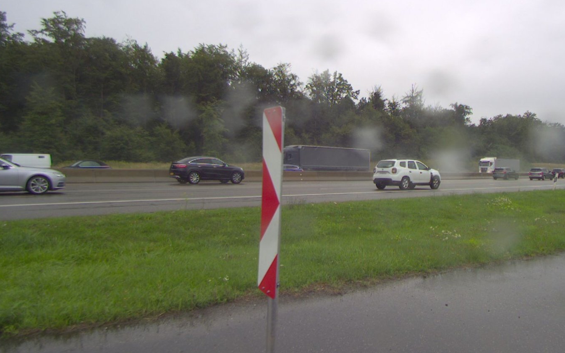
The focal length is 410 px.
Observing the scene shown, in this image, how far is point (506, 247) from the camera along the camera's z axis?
261 inches

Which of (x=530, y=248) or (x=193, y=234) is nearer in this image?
(x=530, y=248)

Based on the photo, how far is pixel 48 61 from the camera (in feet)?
271

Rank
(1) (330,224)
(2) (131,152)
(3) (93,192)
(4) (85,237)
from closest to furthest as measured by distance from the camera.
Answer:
(4) (85,237)
(1) (330,224)
(3) (93,192)
(2) (131,152)

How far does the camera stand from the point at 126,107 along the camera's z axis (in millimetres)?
82086

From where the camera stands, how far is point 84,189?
632 inches

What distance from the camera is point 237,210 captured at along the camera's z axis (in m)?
9.62

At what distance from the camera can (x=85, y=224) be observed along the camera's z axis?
7.80m

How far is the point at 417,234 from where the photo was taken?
8.46 m

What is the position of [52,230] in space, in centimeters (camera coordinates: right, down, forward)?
(-378, 85, 740)

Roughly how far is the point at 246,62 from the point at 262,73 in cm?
11

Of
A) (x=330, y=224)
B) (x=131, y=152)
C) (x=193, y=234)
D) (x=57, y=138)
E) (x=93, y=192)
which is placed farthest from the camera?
(x=131, y=152)

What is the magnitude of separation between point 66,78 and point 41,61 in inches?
192

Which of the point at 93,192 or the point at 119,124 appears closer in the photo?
the point at 93,192

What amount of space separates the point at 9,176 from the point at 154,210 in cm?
865

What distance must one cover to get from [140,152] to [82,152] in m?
8.56

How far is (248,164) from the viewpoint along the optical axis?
2281 millimetres

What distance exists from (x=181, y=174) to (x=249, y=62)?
24.4 meters

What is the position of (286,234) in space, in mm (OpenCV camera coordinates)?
(94, 1113, 8390)

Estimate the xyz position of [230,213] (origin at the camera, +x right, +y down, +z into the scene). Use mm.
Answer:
(-1133, 785, 9385)

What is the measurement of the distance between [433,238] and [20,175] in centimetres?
1384

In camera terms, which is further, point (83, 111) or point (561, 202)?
point (83, 111)

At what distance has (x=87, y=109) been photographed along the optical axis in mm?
71140
